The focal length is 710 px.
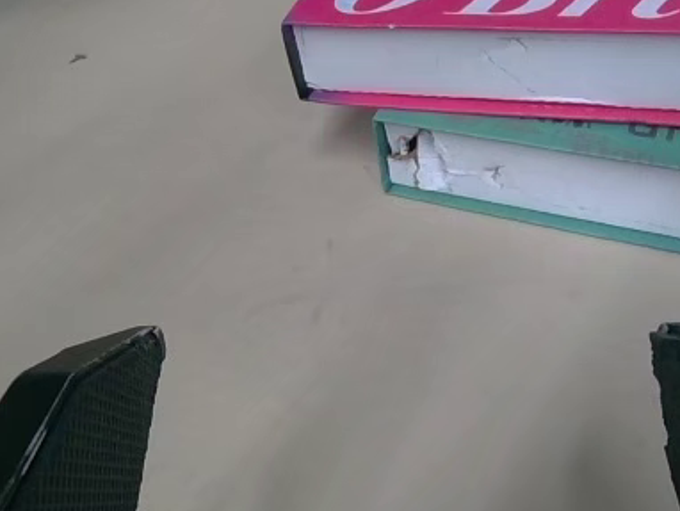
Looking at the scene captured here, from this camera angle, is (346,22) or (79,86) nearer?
(346,22)

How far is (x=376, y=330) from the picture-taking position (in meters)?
0.217

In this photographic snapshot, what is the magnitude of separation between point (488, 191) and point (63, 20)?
27.0cm

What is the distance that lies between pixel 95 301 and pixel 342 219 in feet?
0.299

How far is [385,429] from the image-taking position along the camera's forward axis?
0.636ft

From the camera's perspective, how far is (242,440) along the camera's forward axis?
0.649ft

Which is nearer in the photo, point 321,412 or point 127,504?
point 127,504

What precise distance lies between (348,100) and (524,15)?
63mm

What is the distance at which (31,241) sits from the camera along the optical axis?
0.267m

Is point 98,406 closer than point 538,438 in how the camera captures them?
Yes

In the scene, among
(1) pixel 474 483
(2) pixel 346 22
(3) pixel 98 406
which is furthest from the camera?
(2) pixel 346 22

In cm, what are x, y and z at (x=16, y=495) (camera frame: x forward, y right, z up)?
(6.0, -2.8, -2.1)

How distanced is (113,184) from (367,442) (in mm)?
156

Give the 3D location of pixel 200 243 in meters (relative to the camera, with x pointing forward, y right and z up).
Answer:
(0.252, -0.051, 0.004)

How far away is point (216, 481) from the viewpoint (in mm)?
191

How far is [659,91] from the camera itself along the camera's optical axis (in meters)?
0.200

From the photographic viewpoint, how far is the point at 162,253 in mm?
251

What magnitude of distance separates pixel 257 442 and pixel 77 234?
4.72 inches

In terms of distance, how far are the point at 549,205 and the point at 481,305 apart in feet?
0.145

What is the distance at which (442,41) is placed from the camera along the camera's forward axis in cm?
21.5

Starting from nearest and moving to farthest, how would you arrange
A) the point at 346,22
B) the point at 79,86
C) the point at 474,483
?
the point at 474,483 < the point at 346,22 < the point at 79,86

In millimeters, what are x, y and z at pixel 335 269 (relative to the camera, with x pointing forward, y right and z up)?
(235, -2, -5)

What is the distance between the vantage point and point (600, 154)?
0.211 metres
